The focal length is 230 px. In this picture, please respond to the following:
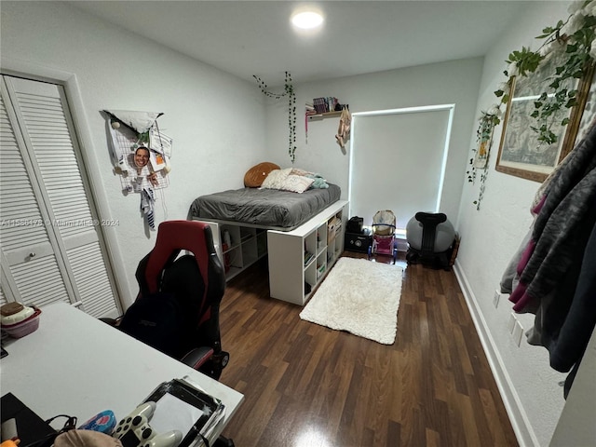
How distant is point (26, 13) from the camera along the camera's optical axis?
55.6 inches

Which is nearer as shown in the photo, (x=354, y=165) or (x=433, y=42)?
(x=433, y=42)

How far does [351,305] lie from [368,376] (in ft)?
2.43

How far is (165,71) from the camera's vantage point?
7.39ft

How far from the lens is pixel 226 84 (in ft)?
9.75

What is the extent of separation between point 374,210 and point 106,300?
134 inches

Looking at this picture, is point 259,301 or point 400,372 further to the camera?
point 259,301

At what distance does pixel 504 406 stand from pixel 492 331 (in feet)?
1.67

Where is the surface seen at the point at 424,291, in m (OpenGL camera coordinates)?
(1.38, -0.74, -2.56)

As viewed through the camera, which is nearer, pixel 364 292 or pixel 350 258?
pixel 364 292

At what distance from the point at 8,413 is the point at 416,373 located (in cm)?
193

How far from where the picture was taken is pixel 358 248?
11.5 feet

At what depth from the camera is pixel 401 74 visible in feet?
9.78

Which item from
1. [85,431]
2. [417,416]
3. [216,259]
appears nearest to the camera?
[85,431]

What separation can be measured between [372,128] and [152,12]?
2.70 m

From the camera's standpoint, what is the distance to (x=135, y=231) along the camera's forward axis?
2154 millimetres

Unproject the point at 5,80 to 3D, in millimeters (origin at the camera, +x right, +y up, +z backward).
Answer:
(-1744, 851, -1392)

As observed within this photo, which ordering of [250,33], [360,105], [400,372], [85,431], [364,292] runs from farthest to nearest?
[360,105], [364,292], [250,33], [400,372], [85,431]

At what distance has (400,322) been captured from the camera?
2.08 metres

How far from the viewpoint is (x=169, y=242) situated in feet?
4.06

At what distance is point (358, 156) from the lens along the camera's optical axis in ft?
11.6

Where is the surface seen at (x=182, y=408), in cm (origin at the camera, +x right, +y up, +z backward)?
(-31, -49, -62)

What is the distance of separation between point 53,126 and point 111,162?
382 millimetres
